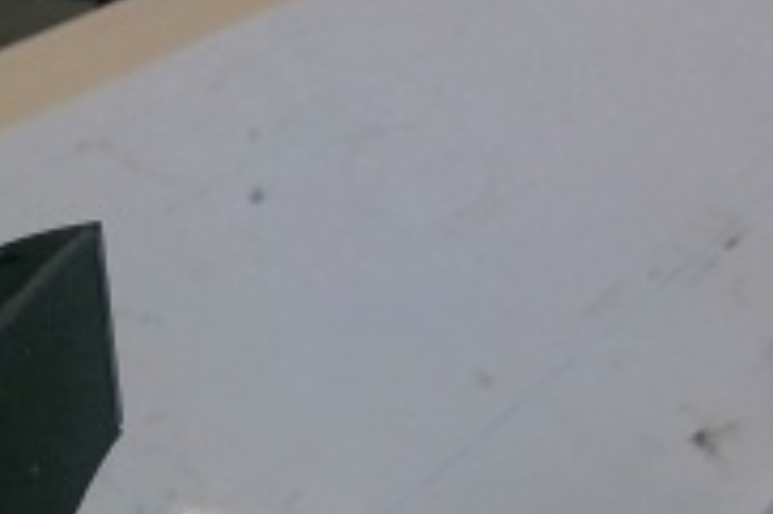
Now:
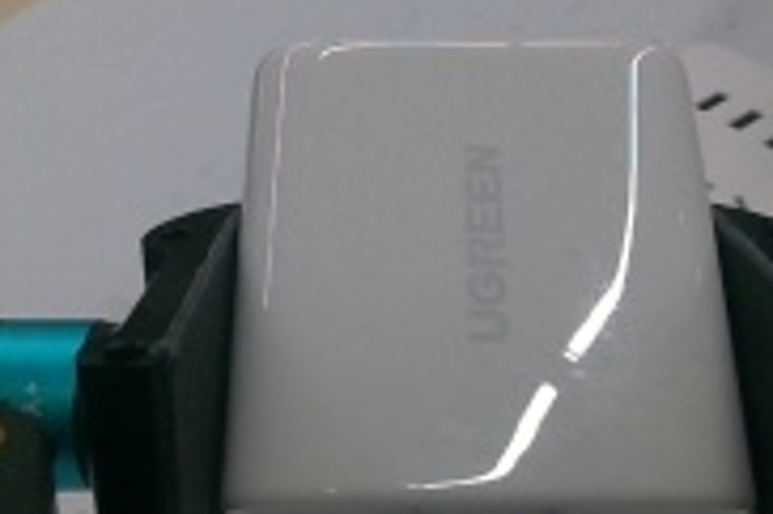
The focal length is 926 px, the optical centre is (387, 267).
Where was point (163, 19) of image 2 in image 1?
out of view
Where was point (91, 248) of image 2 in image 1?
[674, 149]
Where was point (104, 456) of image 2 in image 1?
on the gripper
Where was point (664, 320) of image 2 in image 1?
out of view
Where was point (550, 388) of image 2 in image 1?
out of view
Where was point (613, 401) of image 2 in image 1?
out of view
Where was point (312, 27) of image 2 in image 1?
out of view
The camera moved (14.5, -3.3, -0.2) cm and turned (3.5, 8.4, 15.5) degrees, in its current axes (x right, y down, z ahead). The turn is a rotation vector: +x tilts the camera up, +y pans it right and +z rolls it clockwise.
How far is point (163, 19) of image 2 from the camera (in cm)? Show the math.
Match in image 1: out of view, so can't triangulate
Estimated depth ≈ 45.5 cm
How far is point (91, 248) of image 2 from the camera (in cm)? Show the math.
Match in image 1: (674, 149)
Lens distortion: small
With the camera's turn undone = (674, 149) rotated by (-3.5, -8.4, -15.5) degrees = (498, 157)
Shift in x = 498 - 91 = 407 px
Pixels from centre = 498 - 387 = 111 px
Depth = (focal length × move right - pixels from centre × move ahead) / shift = (926 × 14.5 - 111 × (-0.2)) / 407 = (13427 - (-22.2)) / 407 = 13449.2 / 407 = 33.0 cm
